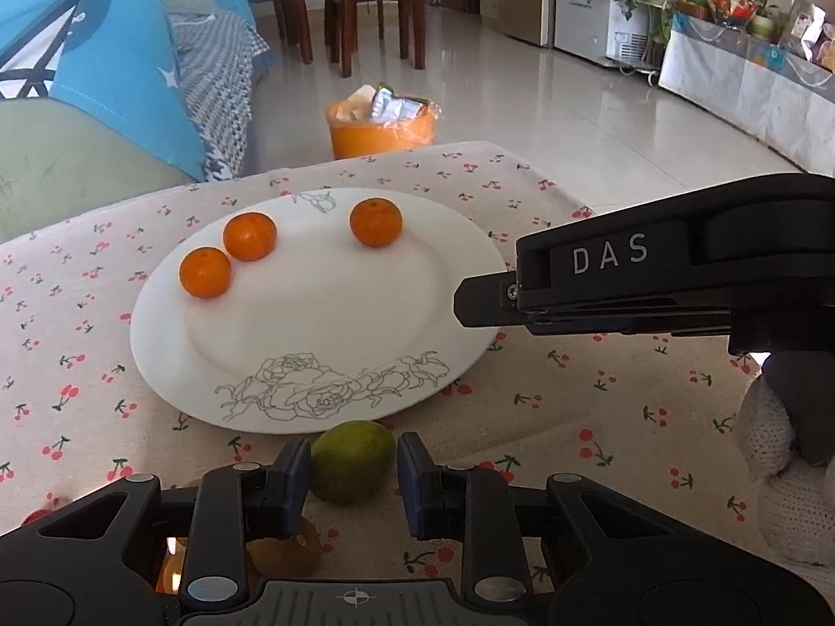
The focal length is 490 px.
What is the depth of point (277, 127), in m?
1.51
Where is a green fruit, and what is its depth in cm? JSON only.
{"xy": [351, 468], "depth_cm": 14.0}
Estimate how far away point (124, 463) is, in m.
0.20
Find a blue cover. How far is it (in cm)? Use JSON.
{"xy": [48, 72], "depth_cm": 28.3}
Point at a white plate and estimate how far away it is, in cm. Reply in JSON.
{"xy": [330, 326], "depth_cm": 24.9}
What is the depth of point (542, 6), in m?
2.35
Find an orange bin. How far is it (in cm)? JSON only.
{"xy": [381, 131], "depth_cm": 74.1}
